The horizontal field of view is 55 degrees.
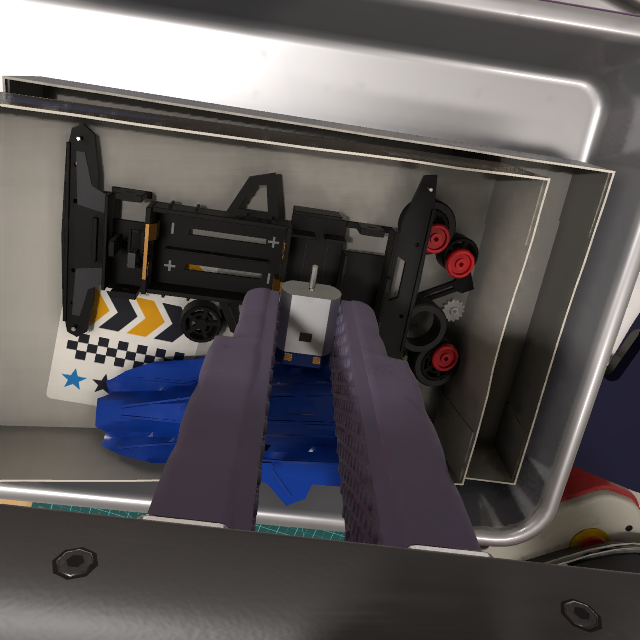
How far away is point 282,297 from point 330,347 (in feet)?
0.078

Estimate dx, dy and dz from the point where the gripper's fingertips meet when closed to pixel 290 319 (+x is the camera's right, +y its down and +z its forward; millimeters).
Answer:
(-5, -3, -10)

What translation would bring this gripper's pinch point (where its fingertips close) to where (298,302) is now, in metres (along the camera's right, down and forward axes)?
(-0.002, -0.008, -0.012)

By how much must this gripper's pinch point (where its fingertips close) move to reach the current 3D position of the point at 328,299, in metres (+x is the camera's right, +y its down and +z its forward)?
(0.008, -0.009, -0.012)

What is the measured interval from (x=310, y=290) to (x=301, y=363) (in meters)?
0.025

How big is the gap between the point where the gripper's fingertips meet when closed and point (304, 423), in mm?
54

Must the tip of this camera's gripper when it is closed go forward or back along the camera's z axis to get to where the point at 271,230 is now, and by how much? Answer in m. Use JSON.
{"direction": "forward", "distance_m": 0.042}

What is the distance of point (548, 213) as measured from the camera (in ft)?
0.909

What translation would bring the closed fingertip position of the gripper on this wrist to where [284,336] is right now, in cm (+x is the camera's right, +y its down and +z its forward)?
(-0.7, 0.3, -0.7)

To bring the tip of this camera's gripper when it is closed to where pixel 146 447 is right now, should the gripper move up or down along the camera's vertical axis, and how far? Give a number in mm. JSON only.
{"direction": "down", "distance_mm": 51}

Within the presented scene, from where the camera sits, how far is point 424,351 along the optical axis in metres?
0.285

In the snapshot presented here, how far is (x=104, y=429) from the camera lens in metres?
0.263

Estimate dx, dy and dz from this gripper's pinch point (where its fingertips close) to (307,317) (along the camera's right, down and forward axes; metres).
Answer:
(0.001, -0.003, -0.010)

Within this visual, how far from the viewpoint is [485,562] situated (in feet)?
0.256

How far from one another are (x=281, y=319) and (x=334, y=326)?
18mm

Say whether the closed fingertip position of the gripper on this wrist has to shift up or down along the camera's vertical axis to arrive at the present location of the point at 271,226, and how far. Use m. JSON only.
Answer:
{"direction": "up", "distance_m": 0.039}

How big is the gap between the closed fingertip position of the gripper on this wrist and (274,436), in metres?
0.062

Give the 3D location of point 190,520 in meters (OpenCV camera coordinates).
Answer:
(-0.019, 0.030, 0.090)

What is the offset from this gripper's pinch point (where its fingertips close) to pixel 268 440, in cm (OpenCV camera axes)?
(-1.6, 4.7, 4.3)

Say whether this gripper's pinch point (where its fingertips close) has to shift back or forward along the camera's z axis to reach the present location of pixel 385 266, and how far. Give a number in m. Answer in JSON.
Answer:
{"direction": "forward", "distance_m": 0.047}
